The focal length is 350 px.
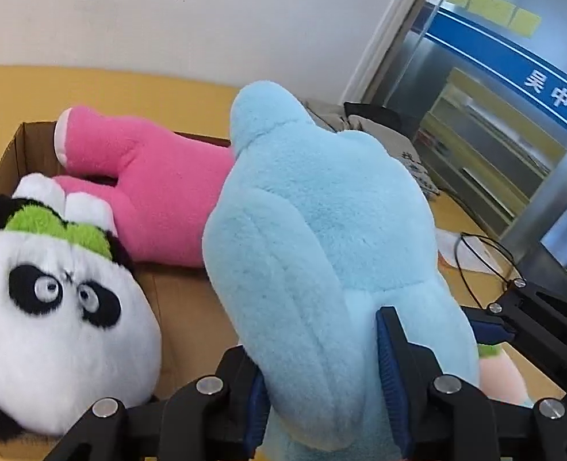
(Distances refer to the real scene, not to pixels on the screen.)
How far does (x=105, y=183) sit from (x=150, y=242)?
7.9 cm

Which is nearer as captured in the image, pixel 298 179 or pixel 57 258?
pixel 298 179

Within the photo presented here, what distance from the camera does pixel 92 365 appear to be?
15.6 centimetres

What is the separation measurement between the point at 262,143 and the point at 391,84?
1.025 metres

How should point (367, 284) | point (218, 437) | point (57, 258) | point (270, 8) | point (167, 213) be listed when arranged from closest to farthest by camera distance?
point (218, 437), point (367, 284), point (57, 258), point (167, 213), point (270, 8)

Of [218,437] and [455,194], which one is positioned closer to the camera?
[218,437]

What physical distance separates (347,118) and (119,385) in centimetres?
77.5

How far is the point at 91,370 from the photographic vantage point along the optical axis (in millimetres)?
154

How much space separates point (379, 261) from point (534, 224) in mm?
757

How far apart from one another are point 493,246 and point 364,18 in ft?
2.279

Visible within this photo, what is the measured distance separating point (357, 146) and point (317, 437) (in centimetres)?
9.8

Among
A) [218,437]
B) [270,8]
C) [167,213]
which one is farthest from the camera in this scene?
[270,8]

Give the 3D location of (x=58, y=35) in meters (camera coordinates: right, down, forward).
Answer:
(-0.518, -0.417, 0.584)

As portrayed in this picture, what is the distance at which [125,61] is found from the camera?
703 mm

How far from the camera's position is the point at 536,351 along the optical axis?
127 mm

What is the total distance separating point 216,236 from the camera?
93 mm

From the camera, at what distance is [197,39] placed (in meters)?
0.737

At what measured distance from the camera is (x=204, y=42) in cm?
75.0

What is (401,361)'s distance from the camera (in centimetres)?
7.8

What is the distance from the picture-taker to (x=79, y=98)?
55.2 cm

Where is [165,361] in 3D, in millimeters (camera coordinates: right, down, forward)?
(-103, 112, 279)

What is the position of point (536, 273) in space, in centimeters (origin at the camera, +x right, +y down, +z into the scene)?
(56.5, 10.5, 64.7)

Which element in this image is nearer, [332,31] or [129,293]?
[129,293]
